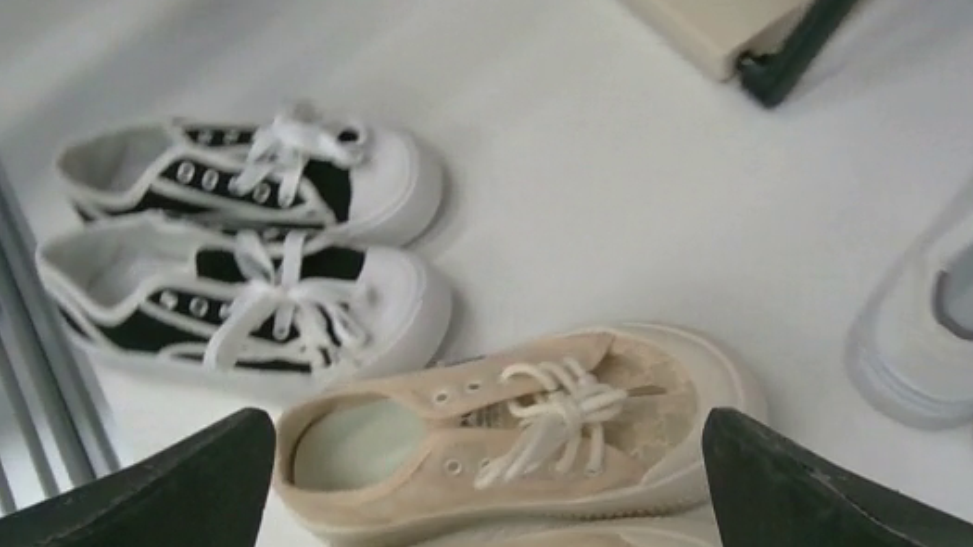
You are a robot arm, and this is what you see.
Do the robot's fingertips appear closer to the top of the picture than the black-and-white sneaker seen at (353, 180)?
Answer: No.
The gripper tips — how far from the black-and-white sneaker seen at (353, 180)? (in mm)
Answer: 319 millimeters.
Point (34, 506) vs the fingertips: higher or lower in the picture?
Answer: Lower.
